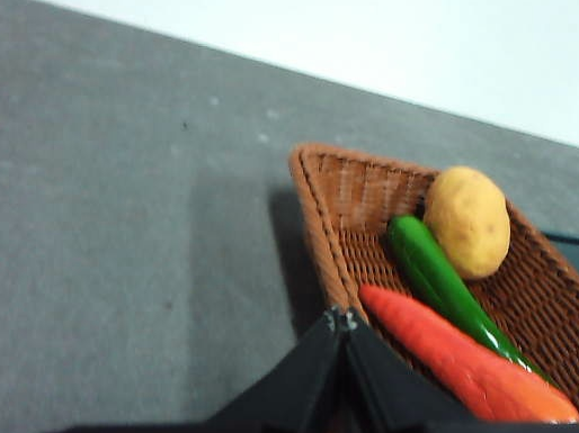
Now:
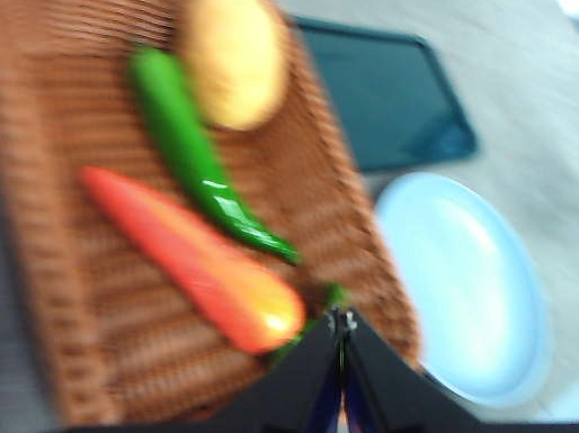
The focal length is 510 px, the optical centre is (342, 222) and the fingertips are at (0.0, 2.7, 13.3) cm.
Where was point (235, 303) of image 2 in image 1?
[511, 395]
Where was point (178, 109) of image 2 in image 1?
[432, 251]
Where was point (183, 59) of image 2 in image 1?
[432, 222]
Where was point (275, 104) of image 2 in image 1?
[507, 255]
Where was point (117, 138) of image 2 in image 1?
[385, 278]
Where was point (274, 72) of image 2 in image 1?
[505, 226]
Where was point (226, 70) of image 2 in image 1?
[470, 219]
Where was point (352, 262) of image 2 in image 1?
out of view
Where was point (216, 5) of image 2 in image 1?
[456, 178]
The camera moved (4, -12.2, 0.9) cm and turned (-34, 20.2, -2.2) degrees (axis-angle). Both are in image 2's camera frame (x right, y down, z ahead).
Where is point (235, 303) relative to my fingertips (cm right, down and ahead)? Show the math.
In image 1: (511, 395)
Lens distortion: small
Corrected for the turn = (511, 395) rotated by (34, -20.2, 2.2) degrees = (319, 81)
Parallax in y = 81 − 303 = -222 px
Pixels from centre = 81 − 222 = -141 px
Depth = (focal length × move down − pixels from centre × move ahead) ÷ parallax = (510 × (-12.2) − (-141) × 0.9) ÷ (-222) = (-6222 − (-126.9)) ÷ (-222) = -6095.1 ÷ (-222) = 27.5 cm
Right of the camera = (x − centre x) × depth ÷ focal length = (235 − 342) × 27.5 ÷ 510 = -5.8 cm
Down from the camera = (y − centre y) × depth ÷ focal length = (303 − 222) × 27.5 ÷ 510 = 4.4 cm
Offset = (right, down, depth) − fingertips = (-5.8, 4.4, 27.5) − (0.0, 2.7, 13.3) = (-5.8, 1.7, 14.2) cm
Between the fingers? no
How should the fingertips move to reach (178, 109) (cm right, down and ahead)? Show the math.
In image 1: (432, 251)
Lens distortion: small
Corrected for the turn = (432, 251) rotated by (34, -20.2, 2.2) degrees = (250, -85)
Parallax in y = -85 − 109 = -194 px
Pixels from centre = -85 − 222 = -307 px
Depth = (focal length × move down − pixels from centre × move ahead) ÷ parallax = (510 × (-12.2) − (-307) × 0.9) ÷ (-194) = (-6222 − (-276.3)) ÷ (-194) = -5945.7 ÷ (-194) = 30.6 cm
Right of the camera = (x − centre x) × depth ÷ focal length = (178 − 342) × 30.6 ÷ 510 = -9.8 cm
Down from the camera = (y − centre y) × depth ÷ focal length = (109 − 222) × 30.6 ÷ 510 = -6.8 cm
Offset = (right, down, depth) − fingertips = (-9.8, -6.8, 30.6) − (0.0, 2.7, 13.3) = (-9.8, -9.5, 17.3) cm
Between the fingers? no
